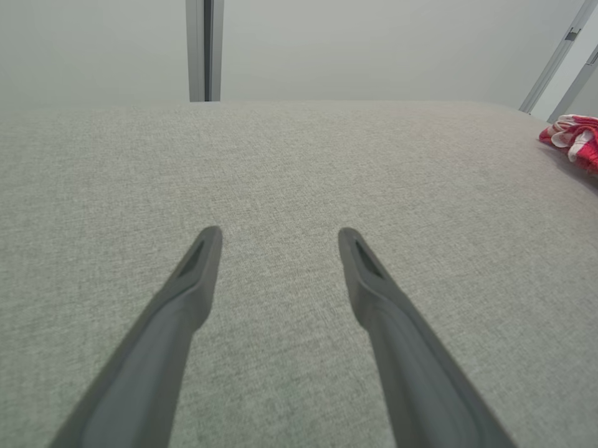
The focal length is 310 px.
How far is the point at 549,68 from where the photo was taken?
941 millimetres

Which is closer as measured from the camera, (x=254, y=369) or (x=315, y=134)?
(x=254, y=369)

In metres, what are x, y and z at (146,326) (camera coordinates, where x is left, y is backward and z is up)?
(0.034, -0.068, -0.023)

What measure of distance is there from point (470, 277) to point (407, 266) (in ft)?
0.132

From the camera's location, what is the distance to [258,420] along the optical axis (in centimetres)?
11.6

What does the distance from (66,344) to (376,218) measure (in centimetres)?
18.3

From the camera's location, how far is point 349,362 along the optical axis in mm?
138

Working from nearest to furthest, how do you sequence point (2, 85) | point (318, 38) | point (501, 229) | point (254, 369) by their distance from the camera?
point (254, 369) → point (501, 229) → point (2, 85) → point (318, 38)

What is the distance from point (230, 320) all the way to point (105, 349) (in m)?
0.052

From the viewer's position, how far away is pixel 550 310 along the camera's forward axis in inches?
7.21

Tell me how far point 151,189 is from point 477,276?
0.214 meters

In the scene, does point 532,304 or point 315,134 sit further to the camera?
point 315,134

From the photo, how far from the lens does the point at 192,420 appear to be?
0.112 metres

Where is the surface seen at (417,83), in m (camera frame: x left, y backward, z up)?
(-0.317, -0.809, 0.379)

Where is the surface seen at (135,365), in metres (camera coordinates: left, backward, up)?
(0.033, -0.061, -0.029)

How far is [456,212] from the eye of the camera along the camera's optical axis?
0.234 metres

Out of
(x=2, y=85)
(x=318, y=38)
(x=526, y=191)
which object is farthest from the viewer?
(x=318, y=38)

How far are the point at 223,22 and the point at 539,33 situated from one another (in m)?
0.897

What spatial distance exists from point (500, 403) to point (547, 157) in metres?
0.340

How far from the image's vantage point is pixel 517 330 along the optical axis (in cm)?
16.8

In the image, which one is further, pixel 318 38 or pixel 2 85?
pixel 318 38

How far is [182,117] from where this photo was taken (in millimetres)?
285

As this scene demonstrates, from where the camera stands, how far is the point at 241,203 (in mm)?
200
